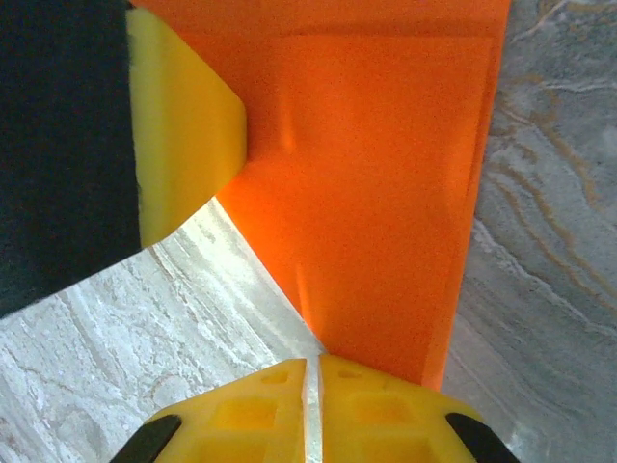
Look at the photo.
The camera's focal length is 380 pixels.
- How far into the scene is pixel x=341, y=203, counting from the camera?
- 8.0 cm
- Pixel x=590, y=384 is how far from pixel x=486, y=314?
- 2.2 cm
- Of pixel x=486, y=314 and pixel x=134, y=129, which sits deeper in the scene?
- pixel x=486, y=314
